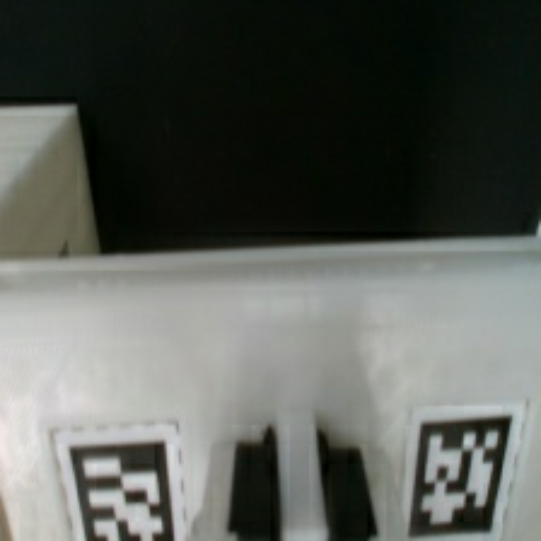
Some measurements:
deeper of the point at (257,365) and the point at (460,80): point at (460,80)
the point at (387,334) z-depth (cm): 7.1
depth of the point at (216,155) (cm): 12.6
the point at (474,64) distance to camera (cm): 11.9
